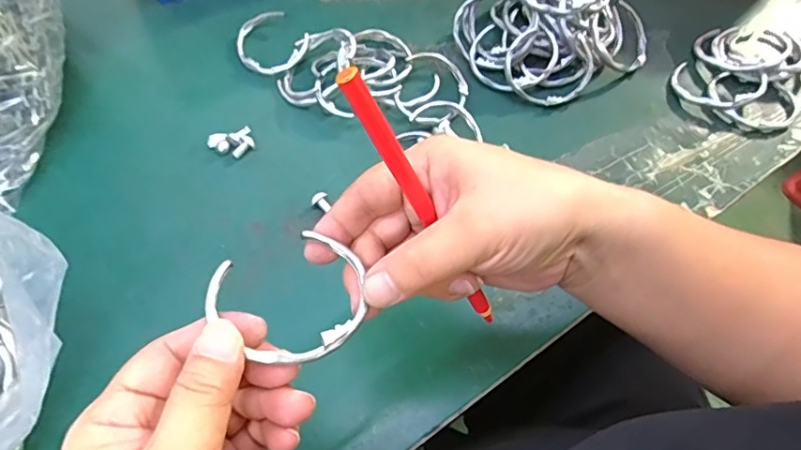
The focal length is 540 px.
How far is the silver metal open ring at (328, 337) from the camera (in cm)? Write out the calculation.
Opposite edges: (204, 305), (367, 305)
Physical size parallel to the image plane ≈ 6.8 cm
Size in pixels = 367 - 204 = 163 px
Depth = focal length · physical size / size in pixels = 540 · 6.8 / 163 = 22.5 cm
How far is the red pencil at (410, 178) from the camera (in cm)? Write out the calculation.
Opposite edges: (344, 68), (486, 320)
Physical size parallel to the image plane ≈ 12.8 cm
Size in pixels = √((486 - 344)² + (320 - 68)²) = 289 px
Depth = focal length · physical size / size in pixels = 540 · 12.8 / 289 = 23.9 cm
